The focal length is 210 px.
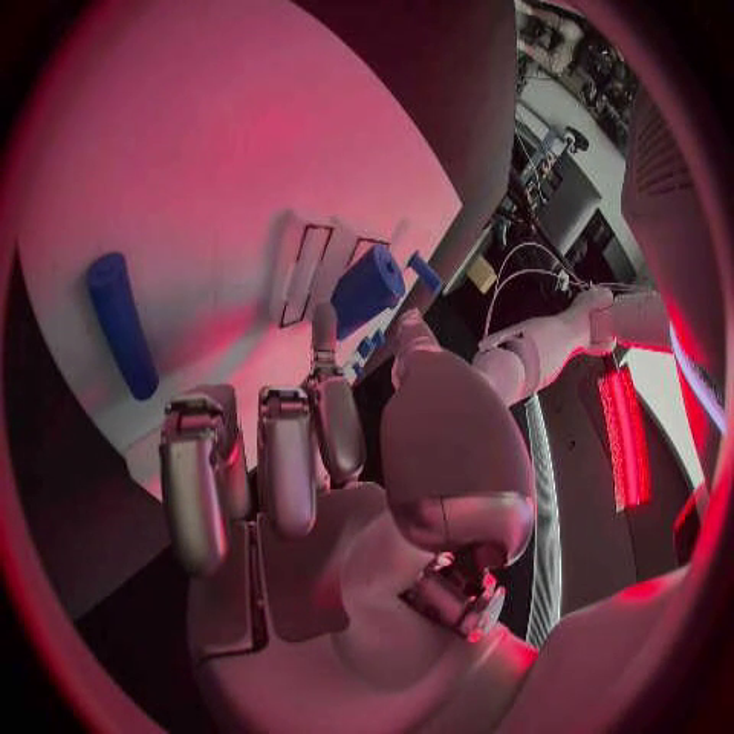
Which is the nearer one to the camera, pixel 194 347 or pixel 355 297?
pixel 194 347

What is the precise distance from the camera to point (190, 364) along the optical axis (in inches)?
3.47

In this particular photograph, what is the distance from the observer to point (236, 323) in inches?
3.95

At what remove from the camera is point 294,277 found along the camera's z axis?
0.10 metres

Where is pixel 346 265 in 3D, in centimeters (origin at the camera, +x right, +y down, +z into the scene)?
(-0.9, -5.0, 12.2)

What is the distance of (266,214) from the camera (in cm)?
7.5

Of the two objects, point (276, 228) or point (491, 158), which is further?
point (491, 158)

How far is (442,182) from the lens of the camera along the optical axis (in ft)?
0.54

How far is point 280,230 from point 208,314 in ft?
0.15

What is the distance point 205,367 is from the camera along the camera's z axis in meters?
0.10

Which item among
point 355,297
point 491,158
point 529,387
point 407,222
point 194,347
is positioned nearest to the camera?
point 194,347

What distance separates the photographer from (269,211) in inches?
2.95

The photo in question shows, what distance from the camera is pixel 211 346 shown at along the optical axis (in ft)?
0.31

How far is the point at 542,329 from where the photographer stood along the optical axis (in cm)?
29.5

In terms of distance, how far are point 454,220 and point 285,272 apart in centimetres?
28.3

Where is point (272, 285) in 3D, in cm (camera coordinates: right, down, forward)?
(-4.9, -3.6, 10.4)

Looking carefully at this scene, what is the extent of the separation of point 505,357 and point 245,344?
362mm

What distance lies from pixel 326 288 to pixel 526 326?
1.251 ft

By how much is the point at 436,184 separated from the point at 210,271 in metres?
0.19

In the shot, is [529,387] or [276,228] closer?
[276,228]

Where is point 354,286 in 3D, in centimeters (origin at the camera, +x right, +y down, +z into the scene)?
(-0.4, -3.8, 11.9)

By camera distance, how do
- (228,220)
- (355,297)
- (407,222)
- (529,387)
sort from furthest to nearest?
(529,387) > (407,222) > (355,297) > (228,220)
